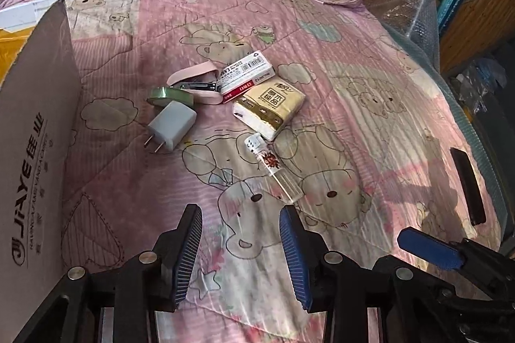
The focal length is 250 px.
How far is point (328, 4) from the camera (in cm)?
56.1
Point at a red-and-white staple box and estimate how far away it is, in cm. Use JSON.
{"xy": [246, 74], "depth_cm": 26.7}
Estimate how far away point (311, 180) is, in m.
0.256
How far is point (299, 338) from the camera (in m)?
0.165
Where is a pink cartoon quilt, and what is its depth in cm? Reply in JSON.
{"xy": [340, 56], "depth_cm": 41.6}
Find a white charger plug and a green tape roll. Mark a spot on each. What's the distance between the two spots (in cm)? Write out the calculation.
White charger plug: pixel (173, 120), depth ≈ 22.9 cm
Green tape roll: pixel (170, 95), depth ≈ 22.1 cm
Difference in the image plane ≈ 2.3 cm
Depth difference = 22.9 - 22.1 = 0.8 cm
Distance = √(difference in the image plane² + depth difference²) = √(2.3² + 0.8²) = 2.4 cm
